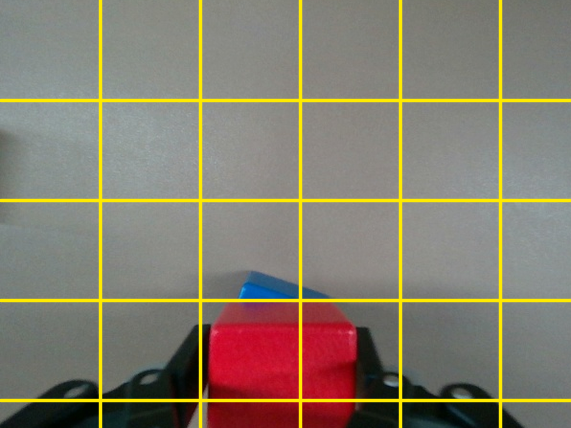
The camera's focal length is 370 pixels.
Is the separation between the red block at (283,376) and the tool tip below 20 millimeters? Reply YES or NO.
NO

